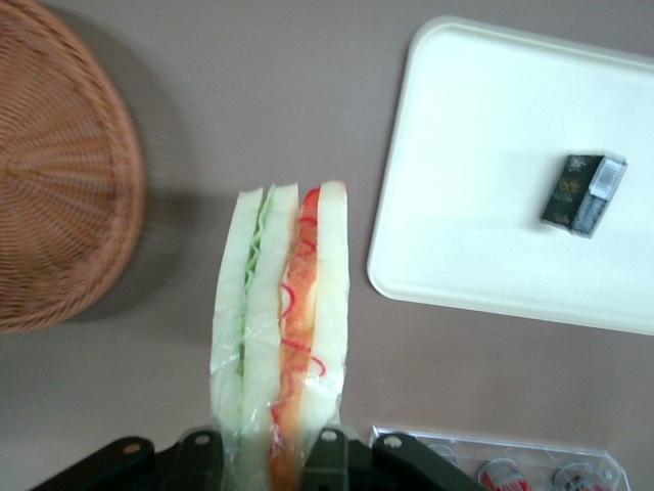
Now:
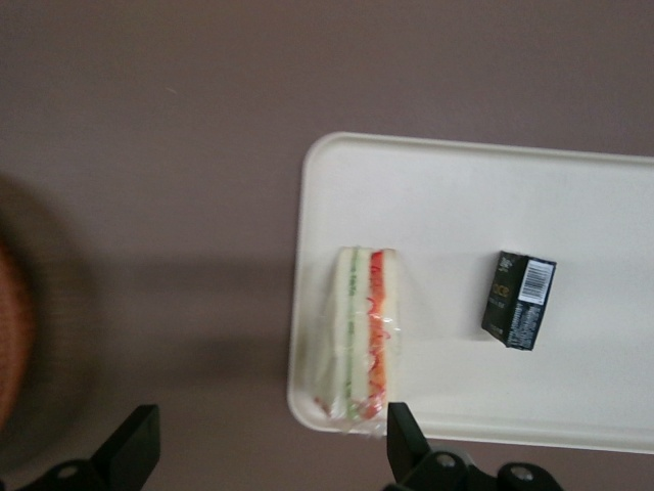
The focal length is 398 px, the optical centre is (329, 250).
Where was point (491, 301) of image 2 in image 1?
[555, 197]
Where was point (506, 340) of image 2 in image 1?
[570, 228]
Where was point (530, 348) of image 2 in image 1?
[590, 236]
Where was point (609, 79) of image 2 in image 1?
out of view
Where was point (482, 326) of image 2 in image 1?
[543, 219]
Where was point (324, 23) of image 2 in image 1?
out of view
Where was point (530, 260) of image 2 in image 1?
[607, 160]
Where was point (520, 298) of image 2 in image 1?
[592, 192]
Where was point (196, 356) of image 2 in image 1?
hidden
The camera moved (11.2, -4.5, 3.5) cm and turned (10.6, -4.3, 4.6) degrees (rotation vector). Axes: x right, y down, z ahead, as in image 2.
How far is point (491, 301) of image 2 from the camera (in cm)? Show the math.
Match in image 1: (555, 197)
Lens distortion: small
Corrected for the turn = (555, 197) rotated by (-10.6, 4.3, -4.6) degrees = (591, 250)
Parallax in x = 591 - 491 = 100 px
Pixels from centre = 591 - 329 = 262 px
Depth = (focal length * move right - pixels from centre * move ahead) / parallax = (398 * 11.2 - 262 * 3.5) / 100 = (4457.6 - 917) / 100 = 3540.6 / 100 = 35.4 cm
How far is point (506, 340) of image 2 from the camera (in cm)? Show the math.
Match in image 1: (570, 228)
Lens distortion: small
Corrected for the turn = (570, 228) rotated by (-10.6, 4.3, -4.6) degrees = (614, 281)
Parallax in x = 614 - 506 = 108 px
Pixels from centre = 614 - 329 = 285 px
Depth = (focal length * move right - pixels from centre * move ahead) / parallax = (398 * 11.2 - 285 * 3.5) / 108 = (4457.6 - 997.5) / 108 = 3460.1 / 108 = 32.0 cm
